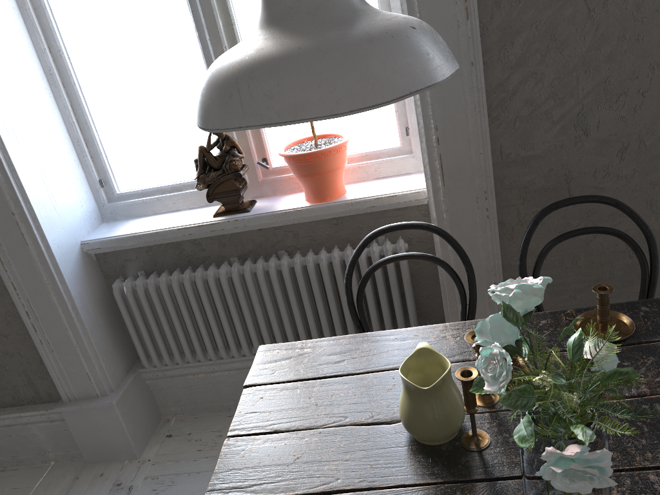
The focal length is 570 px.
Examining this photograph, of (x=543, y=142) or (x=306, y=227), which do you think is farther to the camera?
(x=306, y=227)

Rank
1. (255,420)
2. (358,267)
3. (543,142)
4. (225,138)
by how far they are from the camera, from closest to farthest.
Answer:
(255,420) → (543,142) → (225,138) → (358,267)

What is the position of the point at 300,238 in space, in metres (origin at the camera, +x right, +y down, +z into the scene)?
(-0.21, -0.03, 2.19)

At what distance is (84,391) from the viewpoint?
227 cm

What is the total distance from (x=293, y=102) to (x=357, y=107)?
7 cm

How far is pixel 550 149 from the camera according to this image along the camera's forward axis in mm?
1765

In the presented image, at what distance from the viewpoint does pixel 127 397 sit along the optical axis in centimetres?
235

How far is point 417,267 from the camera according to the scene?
2.21 meters

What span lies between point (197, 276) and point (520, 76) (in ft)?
4.41

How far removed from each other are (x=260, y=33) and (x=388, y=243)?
1.41 metres

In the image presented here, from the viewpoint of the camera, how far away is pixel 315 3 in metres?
0.71

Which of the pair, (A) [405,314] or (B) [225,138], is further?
(A) [405,314]

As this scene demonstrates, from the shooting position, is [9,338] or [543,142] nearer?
[543,142]

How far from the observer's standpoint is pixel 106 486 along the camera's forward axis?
2.26 m

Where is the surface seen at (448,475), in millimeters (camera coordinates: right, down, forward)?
(176, 429, 1075)

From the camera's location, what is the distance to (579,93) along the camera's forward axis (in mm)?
1688

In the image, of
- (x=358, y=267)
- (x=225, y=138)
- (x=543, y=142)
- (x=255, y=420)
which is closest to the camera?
(x=255, y=420)

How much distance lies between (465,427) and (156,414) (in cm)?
181

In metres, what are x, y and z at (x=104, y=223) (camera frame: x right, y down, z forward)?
(-1.03, -0.10, 2.36)

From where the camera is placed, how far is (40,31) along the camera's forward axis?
2.10 m

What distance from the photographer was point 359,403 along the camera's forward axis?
1.31m

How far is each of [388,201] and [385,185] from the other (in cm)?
11

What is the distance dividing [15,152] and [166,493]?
1348 mm
